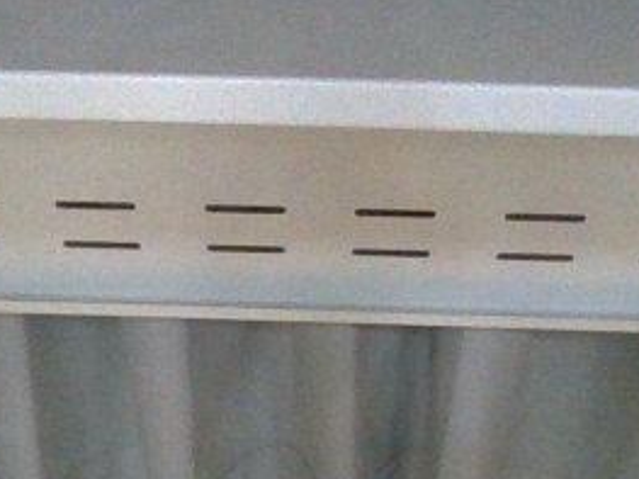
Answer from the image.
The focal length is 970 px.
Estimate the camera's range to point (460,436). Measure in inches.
28.1 inches
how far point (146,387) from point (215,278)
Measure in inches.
4.7 inches
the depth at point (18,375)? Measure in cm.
68.6 centimetres
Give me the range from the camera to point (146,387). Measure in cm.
68.6 centimetres
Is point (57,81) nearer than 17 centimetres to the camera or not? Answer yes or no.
No
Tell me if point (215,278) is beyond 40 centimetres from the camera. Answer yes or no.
Yes
